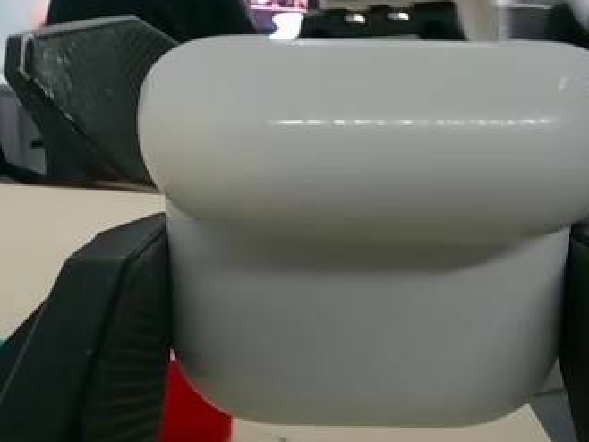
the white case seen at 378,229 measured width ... 5 cm
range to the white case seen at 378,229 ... 8 cm
